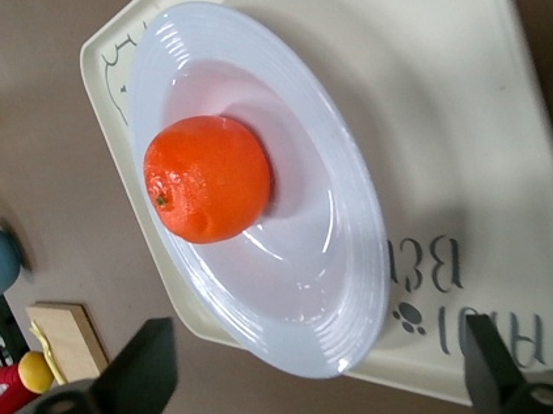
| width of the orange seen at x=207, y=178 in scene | 6.8cm |
